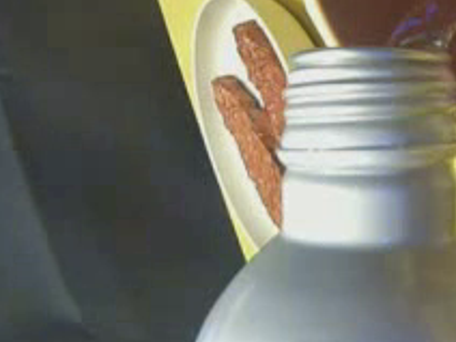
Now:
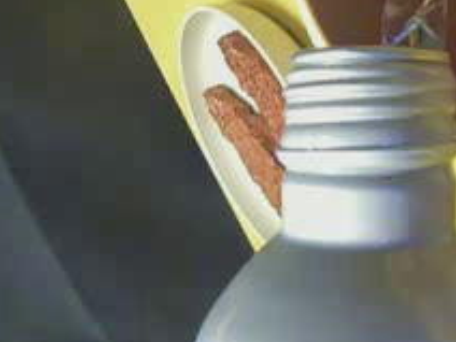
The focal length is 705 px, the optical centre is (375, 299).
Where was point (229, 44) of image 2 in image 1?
[243, 32]
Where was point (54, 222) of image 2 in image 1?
[47, 194]
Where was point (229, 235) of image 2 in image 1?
[219, 232]
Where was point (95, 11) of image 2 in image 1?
out of view
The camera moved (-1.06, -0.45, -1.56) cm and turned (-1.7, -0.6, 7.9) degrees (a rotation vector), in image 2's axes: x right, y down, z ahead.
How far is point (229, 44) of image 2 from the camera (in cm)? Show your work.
Match in image 1: (243, 32)
Lens distortion: too large to triangulate
Estimated depth ≈ 42.7 cm
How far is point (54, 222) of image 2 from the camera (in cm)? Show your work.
Match in image 1: (47, 194)
Lens distortion: too large to triangulate
Estimated depth ≈ 67.6 cm
